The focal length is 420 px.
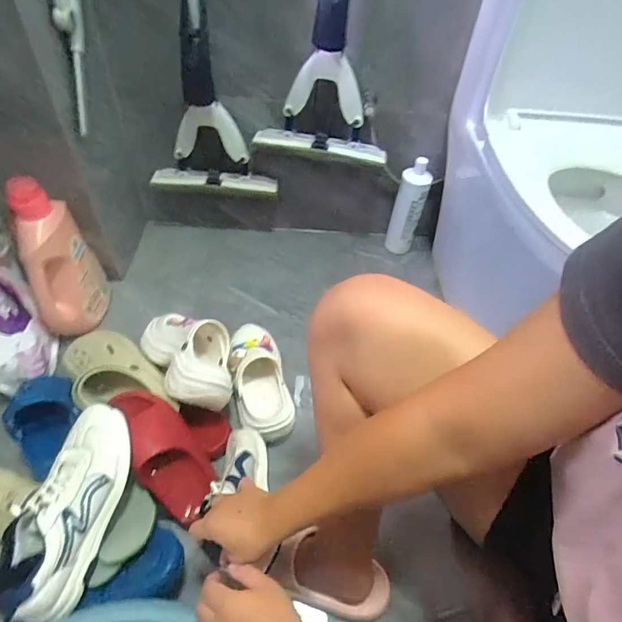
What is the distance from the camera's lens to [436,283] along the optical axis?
1187mm

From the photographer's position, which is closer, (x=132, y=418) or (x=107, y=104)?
(x=132, y=418)

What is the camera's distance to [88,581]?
1.815 feet

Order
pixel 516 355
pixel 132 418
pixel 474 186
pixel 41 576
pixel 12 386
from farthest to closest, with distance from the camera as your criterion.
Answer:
pixel 474 186
pixel 12 386
pixel 132 418
pixel 41 576
pixel 516 355

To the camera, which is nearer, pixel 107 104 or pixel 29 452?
pixel 29 452

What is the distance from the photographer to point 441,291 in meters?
1.194

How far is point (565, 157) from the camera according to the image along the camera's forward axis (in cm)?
85.7

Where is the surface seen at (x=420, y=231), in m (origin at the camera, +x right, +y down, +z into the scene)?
(0.303, -0.219, 1.160)

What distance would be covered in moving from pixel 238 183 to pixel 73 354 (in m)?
0.560

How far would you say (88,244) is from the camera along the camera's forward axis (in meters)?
0.941

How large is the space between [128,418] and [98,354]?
198mm

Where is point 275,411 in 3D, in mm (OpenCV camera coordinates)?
(-65, 184, 767)

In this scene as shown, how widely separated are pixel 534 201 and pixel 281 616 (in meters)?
0.900

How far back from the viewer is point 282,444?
0.810m

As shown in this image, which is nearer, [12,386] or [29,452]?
[29,452]

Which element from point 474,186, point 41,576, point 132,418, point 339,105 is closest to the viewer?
point 41,576

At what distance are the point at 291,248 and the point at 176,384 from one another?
58.1 centimetres

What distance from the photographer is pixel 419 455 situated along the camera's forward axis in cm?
33.5

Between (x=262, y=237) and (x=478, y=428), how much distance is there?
98.2cm

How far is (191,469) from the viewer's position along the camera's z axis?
677 millimetres

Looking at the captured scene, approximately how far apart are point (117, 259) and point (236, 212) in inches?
13.31

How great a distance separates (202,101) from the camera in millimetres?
977

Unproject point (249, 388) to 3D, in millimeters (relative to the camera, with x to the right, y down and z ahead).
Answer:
(-116, 148, 804)
